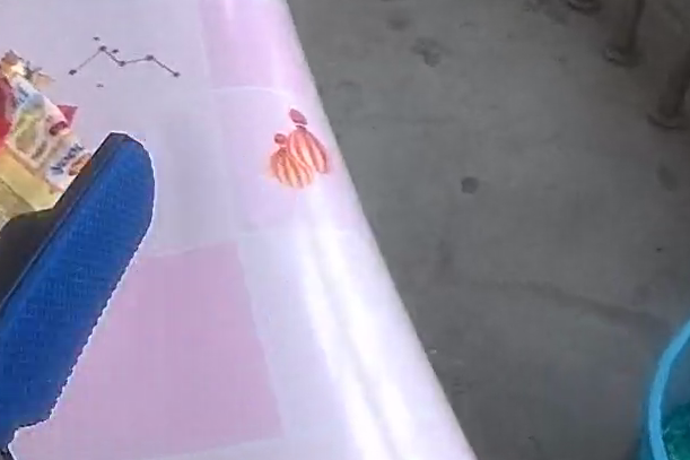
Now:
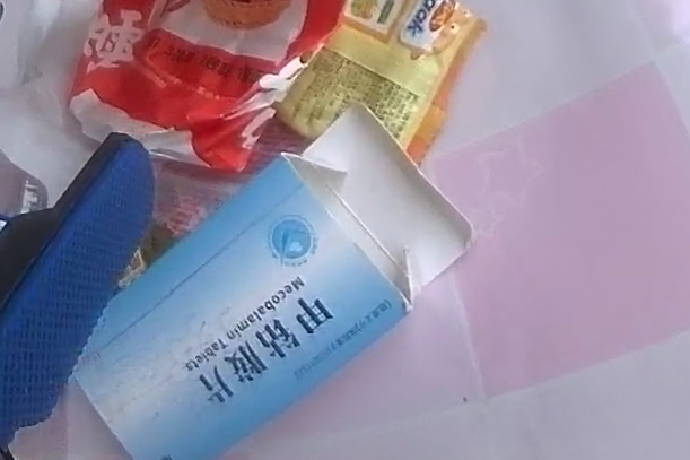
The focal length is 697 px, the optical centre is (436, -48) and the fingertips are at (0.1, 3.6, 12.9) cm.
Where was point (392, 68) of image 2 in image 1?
[34, 196]
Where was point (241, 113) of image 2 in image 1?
out of view
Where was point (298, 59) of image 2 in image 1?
out of view
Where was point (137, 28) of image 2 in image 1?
out of view
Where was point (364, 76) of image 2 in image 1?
[11, 196]
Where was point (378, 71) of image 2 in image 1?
[23, 196]
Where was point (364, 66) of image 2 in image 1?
[13, 189]
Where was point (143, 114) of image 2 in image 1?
out of view
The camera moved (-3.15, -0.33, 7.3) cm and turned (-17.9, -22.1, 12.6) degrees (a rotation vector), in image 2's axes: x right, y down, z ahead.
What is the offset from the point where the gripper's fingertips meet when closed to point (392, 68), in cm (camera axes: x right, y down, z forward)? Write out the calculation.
Same point in image 1: (34, 196)
Lens distortion: too large to triangulate
Estimated depth ≈ 26.3 cm
Right of the camera = (x − centre x) × depth / focal length = (392 − 436) × 26.3 / 697 = -1.7 cm
Down from the camera = (y − centre y) × depth / focal length = (68 − (-48)) × 26.3 / 697 = 4.4 cm
From the fingertips = (right, down, depth) − fingertips = (-1.7, 4.4, 26.3) − (0.1, 3.6, 12.9) = (-1.8, 0.8, 13.4) cm
Would closing now pinch that exact spot? no
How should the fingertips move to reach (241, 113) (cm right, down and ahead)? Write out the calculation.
Same point in image 1: out of view, so can't triangulate
Estimated depth ≈ 24.9 cm
Right of the camera ≈ -7.3 cm
Down from the camera ≈ 6.0 cm
From the fingertips = (right, down, depth) − fingertips = (-7.3, 6.0, 24.9) − (0.1, 3.6, 12.9) = (-7.4, 2.4, 12.0) cm
Would closing now pinch that exact spot? no
